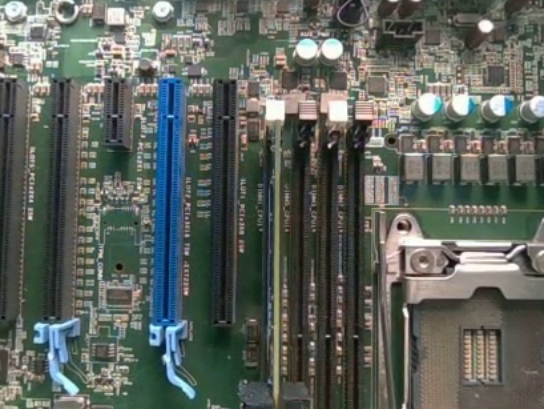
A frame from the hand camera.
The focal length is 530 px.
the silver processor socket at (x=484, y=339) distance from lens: 19.6 centimeters
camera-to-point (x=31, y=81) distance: 20.0 centimeters
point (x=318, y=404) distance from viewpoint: 19.3 centimeters
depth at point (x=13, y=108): 19.0 centimeters
